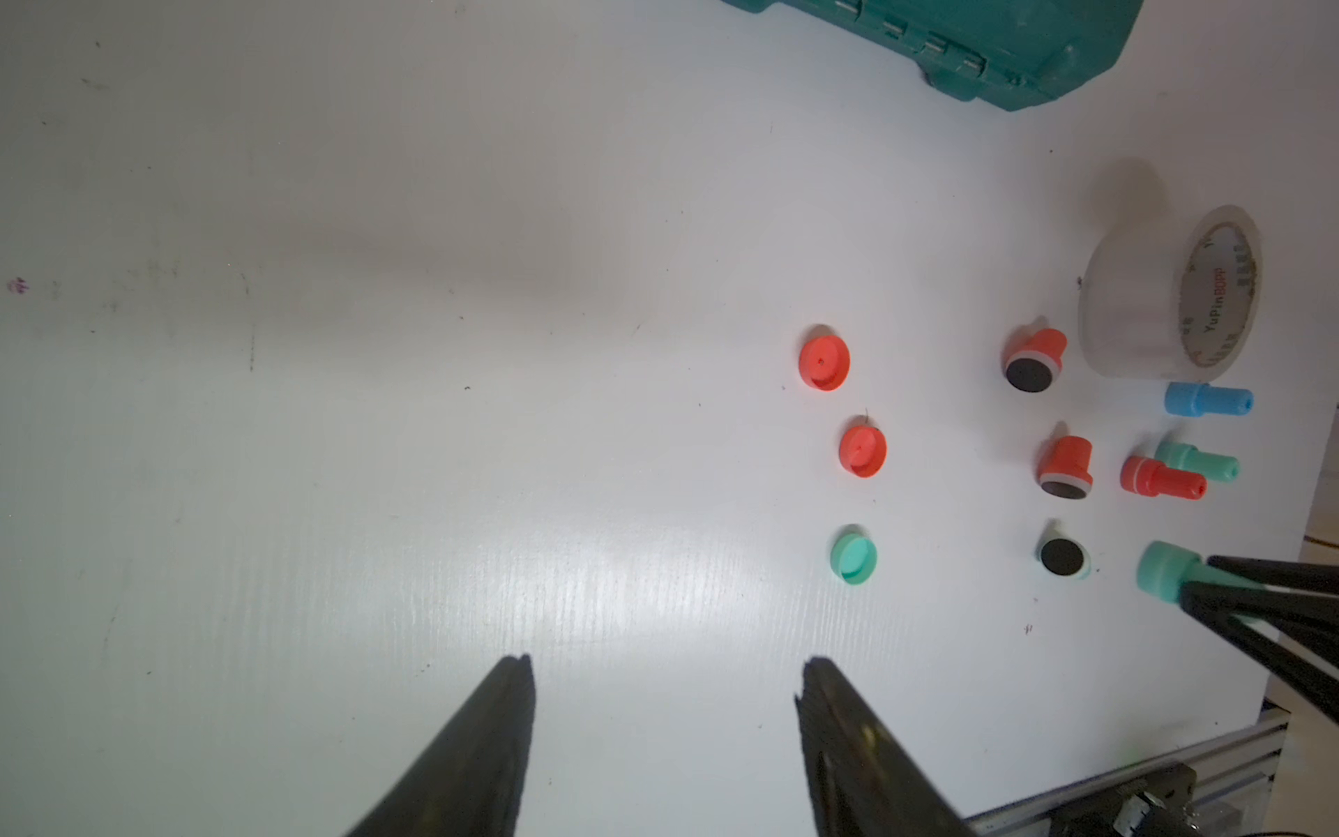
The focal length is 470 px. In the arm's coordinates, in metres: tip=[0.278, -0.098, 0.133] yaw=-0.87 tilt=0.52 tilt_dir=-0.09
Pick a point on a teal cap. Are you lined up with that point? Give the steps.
Teal cap: at (853, 550)
Where the gripper would land: (563, 510)
Error right in the image ≈ 0.159 m
Error up in the image ≈ -0.039 m
Image right, in the arm's axes = (cos(yaw), sin(yaw)) = (cos(-0.87), sin(-0.87)) = (0.645, -0.764)
Image up, in the arm's axes = (-sin(yaw), cos(yaw)) = (0.764, 0.645)
Move = error right × image right + error up × image up = 0.159 × (0.645, -0.764) + (-0.039) × (0.764, 0.645) = (0.073, -0.147) m
Target = tip + move = (0.278, -0.098) + (0.073, -0.147) = (0.351, -0.245) m
Length of the move = √(0.073² + (-0.147)²) = 0.164 m
Lined up (within 0.02 m)? 0.164 ≥ 0.02, so no
